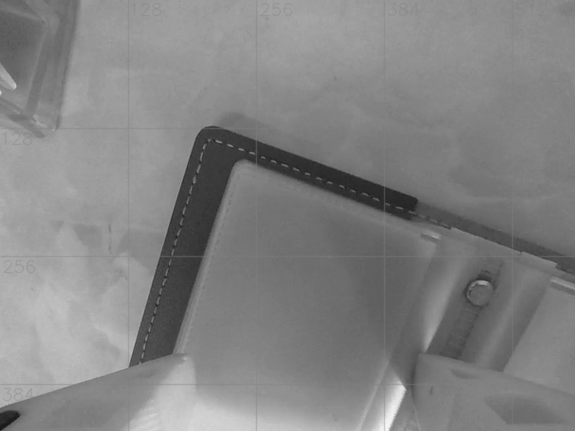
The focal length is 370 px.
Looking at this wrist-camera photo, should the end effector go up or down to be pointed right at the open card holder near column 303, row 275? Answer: Direction: up.
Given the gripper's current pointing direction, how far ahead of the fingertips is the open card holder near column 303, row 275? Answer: The open card holder near column 303, row 275: 0.010 m.
